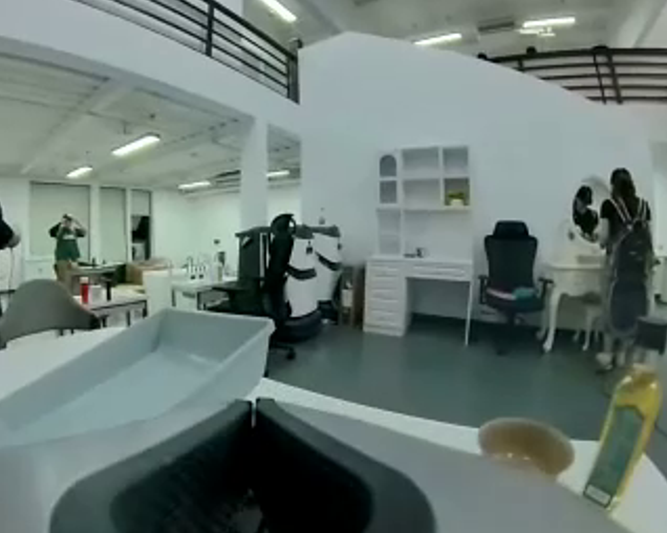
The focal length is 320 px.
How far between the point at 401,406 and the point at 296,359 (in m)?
0.937

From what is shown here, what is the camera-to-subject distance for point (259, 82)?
3261 mm

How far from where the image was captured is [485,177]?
10.323ft

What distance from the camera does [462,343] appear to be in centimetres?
301.2

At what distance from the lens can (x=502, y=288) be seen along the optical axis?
3055 millimetres

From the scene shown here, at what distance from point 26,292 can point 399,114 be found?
3704 mm

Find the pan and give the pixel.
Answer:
[122, 372]

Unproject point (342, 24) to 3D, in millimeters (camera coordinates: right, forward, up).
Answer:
(368, 5107, 4524)

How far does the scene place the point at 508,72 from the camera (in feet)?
9.547

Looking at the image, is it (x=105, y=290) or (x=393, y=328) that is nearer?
(x=105, y=290)

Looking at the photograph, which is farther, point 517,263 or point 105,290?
point 517,263

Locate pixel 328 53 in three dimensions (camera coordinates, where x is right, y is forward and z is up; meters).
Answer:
(0.033, 3.637, 2.741)

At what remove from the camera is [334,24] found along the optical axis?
190.84 inches

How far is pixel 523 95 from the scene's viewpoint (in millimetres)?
2902

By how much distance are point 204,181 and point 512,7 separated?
294.02 inches

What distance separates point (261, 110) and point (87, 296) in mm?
2729

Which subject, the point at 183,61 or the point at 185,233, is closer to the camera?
the point at 183,61

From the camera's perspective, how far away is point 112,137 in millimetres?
3613
